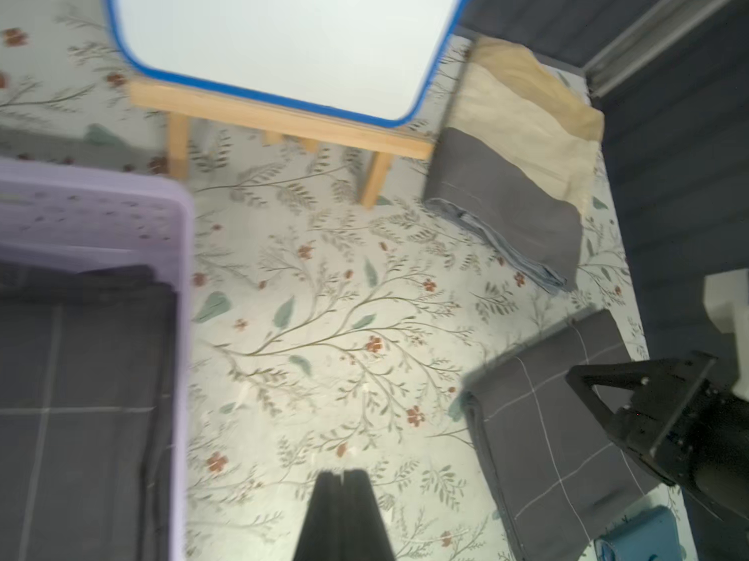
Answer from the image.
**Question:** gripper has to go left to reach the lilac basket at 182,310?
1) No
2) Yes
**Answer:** 2

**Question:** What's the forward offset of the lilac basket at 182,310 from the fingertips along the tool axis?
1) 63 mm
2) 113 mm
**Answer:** 2

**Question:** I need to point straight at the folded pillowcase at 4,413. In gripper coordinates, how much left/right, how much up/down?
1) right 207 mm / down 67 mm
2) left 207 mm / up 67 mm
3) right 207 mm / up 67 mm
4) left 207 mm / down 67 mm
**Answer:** 4

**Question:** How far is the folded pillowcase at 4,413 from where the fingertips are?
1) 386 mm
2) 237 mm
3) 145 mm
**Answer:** 2

